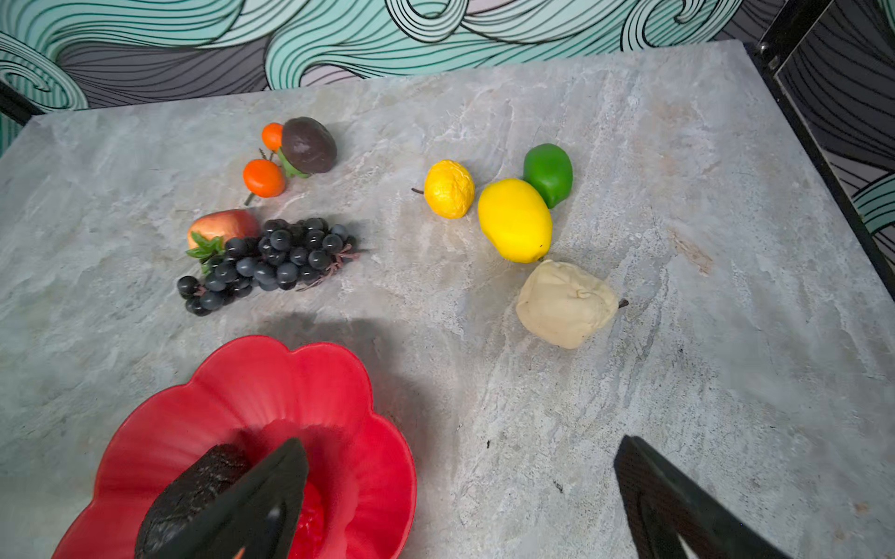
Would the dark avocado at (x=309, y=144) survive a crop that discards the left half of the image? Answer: no
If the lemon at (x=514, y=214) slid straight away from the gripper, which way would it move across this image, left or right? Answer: right
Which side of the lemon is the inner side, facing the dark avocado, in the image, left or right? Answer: left
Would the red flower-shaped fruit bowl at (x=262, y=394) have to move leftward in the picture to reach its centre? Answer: no
